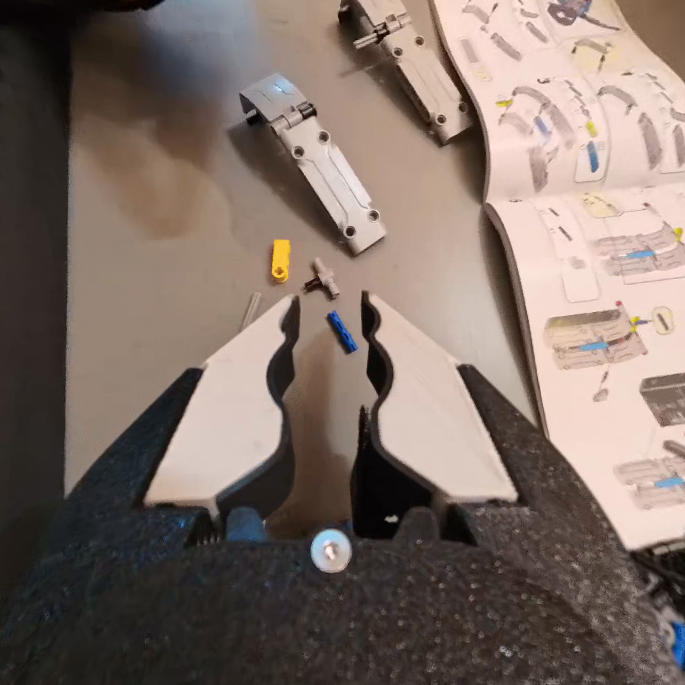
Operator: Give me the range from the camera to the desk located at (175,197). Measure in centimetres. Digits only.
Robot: 19.3
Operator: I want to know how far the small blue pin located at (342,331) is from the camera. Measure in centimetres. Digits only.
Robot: 17.8
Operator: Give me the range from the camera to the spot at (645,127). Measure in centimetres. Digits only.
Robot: 19.5
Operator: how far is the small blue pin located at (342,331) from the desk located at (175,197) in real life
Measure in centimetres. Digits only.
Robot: 12.5
